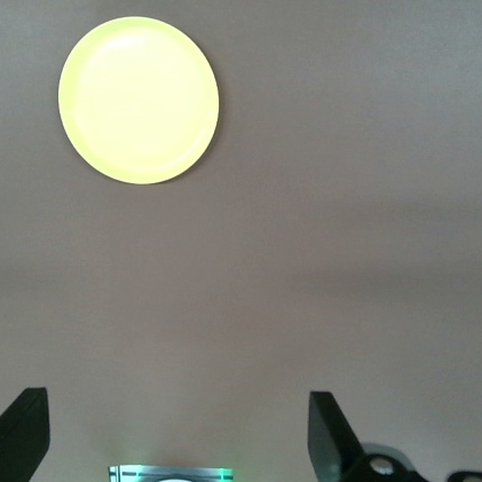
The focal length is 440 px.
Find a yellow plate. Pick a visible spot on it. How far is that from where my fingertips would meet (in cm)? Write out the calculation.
Where the fingertips would meet: pixel (183, 402), depth ≈ 16.4 cm
Yellow plate: pixel (139, 101), depth ≈ 52.3 cm
Forward = object depth - fingertip depth = 52.3 - 16.4 = 35.9 cm
Right of the fingertips ≈ -7.6 cm
Down from the fingertips ≈ -22.5 cm
Total distance = sqrt(forward^2 + right^2 + down^2) = sqrt(35.9^2 + (-7.6)^2 + (-22.5)^2) = 43.0 cm
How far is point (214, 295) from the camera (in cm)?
60.2
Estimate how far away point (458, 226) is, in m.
0.566
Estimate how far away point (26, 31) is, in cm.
50.4
